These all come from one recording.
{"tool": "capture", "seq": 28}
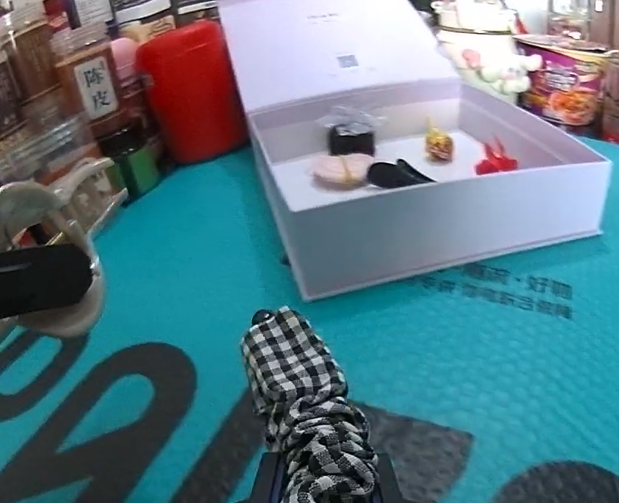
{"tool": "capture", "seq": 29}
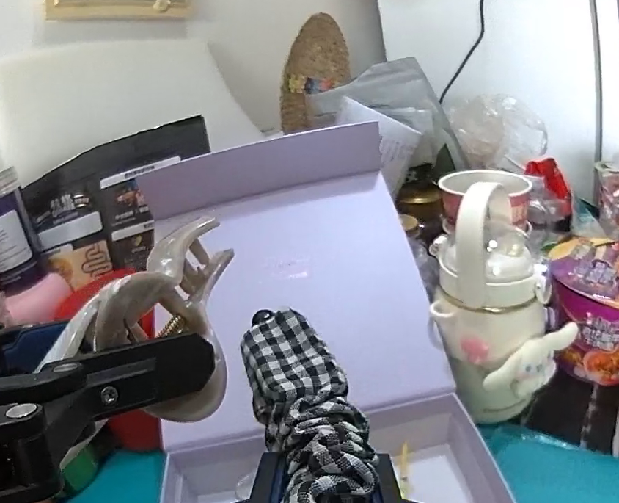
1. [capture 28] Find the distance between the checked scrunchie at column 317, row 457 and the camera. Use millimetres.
94
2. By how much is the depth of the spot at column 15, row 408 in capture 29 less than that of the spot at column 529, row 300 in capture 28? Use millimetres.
161
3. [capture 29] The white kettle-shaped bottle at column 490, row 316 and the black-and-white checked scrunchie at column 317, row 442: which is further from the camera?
white kettle-shaped bottle
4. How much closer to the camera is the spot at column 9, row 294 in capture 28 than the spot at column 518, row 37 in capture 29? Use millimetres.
649
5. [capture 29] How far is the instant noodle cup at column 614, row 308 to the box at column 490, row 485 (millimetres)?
194
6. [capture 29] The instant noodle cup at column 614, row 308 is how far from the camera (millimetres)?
317
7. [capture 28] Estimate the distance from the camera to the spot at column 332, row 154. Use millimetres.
418
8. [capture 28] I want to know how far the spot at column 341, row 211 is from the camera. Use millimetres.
237
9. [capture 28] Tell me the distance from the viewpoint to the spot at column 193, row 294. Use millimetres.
284
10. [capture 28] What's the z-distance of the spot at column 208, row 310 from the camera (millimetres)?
268
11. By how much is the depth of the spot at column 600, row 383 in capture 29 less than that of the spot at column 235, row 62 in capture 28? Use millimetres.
86
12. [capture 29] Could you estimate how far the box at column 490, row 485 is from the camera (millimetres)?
241
